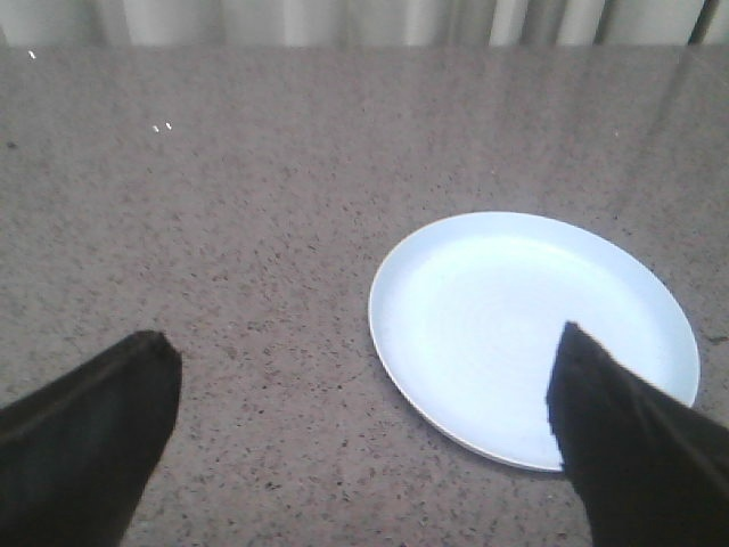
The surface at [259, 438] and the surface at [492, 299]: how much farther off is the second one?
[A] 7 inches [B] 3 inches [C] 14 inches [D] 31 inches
[B]
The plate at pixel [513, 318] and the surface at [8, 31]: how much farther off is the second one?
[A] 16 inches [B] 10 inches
[B]
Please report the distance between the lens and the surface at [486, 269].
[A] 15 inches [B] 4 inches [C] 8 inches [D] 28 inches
[A]
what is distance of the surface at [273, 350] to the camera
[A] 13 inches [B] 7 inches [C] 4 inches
[A]
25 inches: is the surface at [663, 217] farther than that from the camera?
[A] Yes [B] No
[B]
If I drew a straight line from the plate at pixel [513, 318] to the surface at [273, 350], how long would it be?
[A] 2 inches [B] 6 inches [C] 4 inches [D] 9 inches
[B]
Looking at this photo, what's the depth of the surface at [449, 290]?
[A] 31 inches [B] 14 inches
[B]
